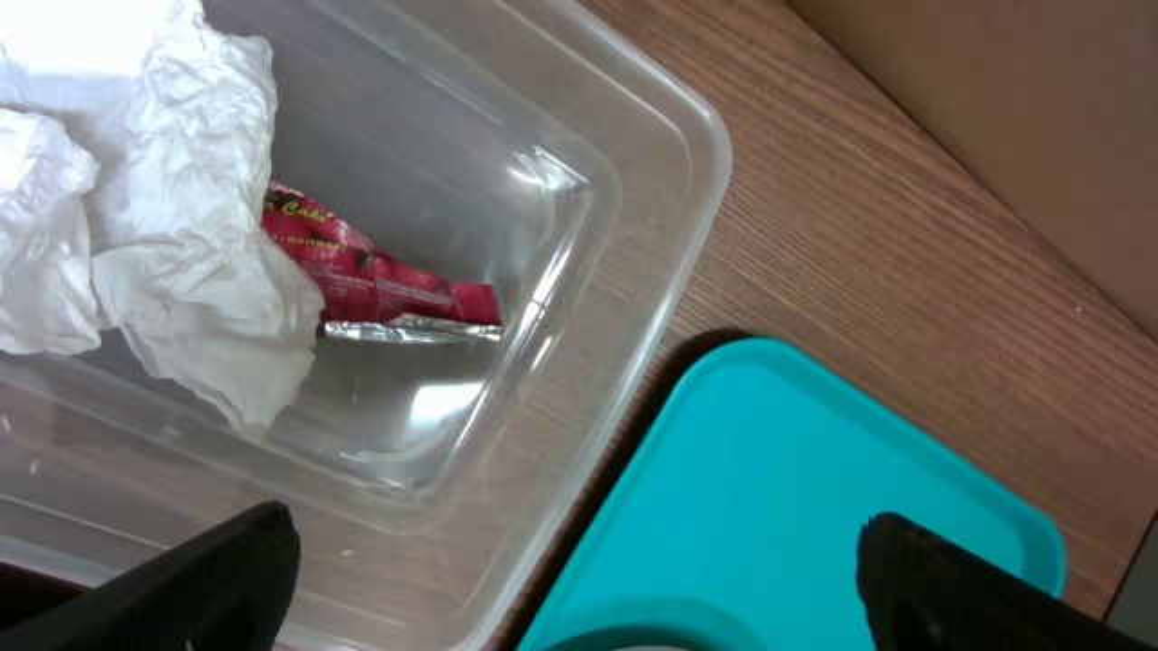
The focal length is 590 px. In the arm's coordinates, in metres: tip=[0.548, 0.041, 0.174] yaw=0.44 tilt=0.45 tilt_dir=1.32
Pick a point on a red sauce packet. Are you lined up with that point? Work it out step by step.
Red sauce packet: pixel (371, 279)
Spot straight below the gripper: (462, 359)
Offset right in the picture ≈ -0.037 m
Offset up in the picture ≈ 0.037 m
Picture right, in the arm's axes = (cos(yaw), sin(yaw)) = (cos(0.44), sin(0.44)) = (0.905, 0.426)
Picture up, in the arm's axes = (-sin(yaw), cos(yaw)) = (-0.426, 0.905)
Move = offset right × picture right + offset up × picture up = -0.037 × (0.905, 0.426) + 0.037 × (-0.426, 0.905) = (-0.049, 0.018) m
Goal = tip + move = (0.548, 0.041) + (-0.049, 0.018) = (0.499, 0.059) m
Distance to move = √((-0.049)² + 0.018²) = 0.052 m
Lined up (within 0.02 m)? 0.052 ≥ 0.02, so no
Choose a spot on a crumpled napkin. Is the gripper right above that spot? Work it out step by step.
Crumpled napkin: pixel (172, 217)
Spot straight below the gripper: (462, 359)
Offset right in the picture ≈ -0.098 m
Offset up in the picture ≈ 0.058 m
Picture right, in the arm's axes = (cos(yaw), sin(yaw)) = (cos(0.44), sin(0.44)) = (0.905, 0.426)
Picture up, in the arm's axes = (-sin(yaw), cos(yaw)) = (-0.426, 0.905)
Move = offset right × picture right + offset up × picture up = -0.098 × (0.905, 0.426) + 0.058 × (-0.426, 0.905) = (-0.113, 0.011) m
Goal = tip + move = (0.548, 0.041) + (-0.113, 0.011) = (0.435, 0.052) m
Distance to move = √((-0.113)² + 0.011²) = 0.114 m
Lined up (within 0.02 m)? 0.114 ≥ 0.02, so no
